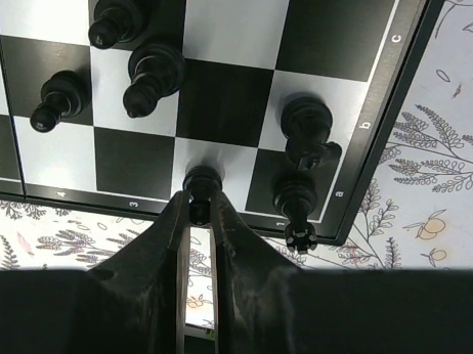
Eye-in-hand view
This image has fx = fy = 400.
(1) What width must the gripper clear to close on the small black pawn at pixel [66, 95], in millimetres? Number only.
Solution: 13
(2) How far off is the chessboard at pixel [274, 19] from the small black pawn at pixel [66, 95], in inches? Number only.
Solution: 2.9
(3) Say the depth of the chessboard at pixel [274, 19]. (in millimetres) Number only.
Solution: 127
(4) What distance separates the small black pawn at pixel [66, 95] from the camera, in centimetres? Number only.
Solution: 13.9
